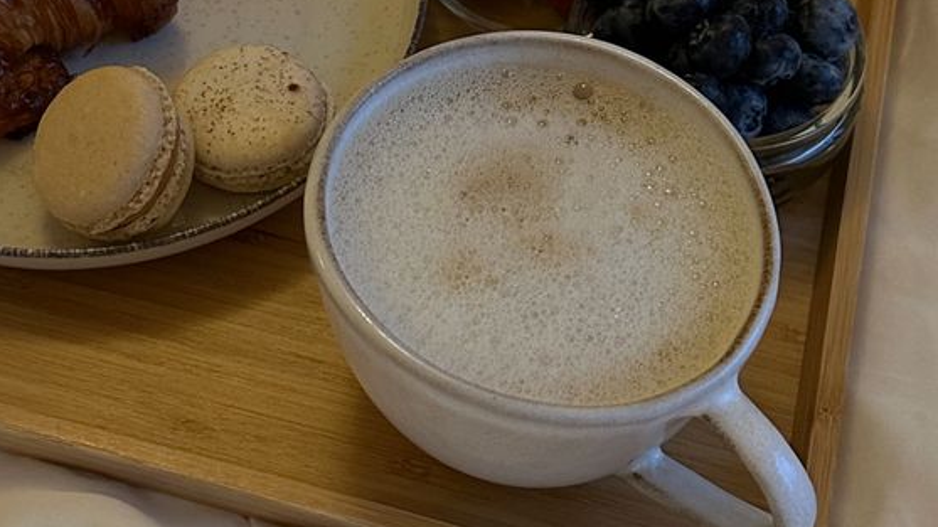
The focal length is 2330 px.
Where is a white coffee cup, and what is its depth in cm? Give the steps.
Position in the image: (421, 243)
Opposite edges: (371, 86), (810, 526)
Apparent size = √((810 - 371)² + (526 - 86)²) = 622 px
Physical size ≈ 15.4 cm
Depth = focal length · physical size / apparent size = 2330 · 15.4 / 622 = 57.7 cm
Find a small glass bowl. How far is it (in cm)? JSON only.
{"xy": [785, 143], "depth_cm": 64.8}
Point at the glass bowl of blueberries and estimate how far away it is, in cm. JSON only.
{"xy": [738, 39], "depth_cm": 63.5}
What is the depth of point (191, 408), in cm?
64.4
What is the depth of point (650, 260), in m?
0.57
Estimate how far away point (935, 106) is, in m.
0.71
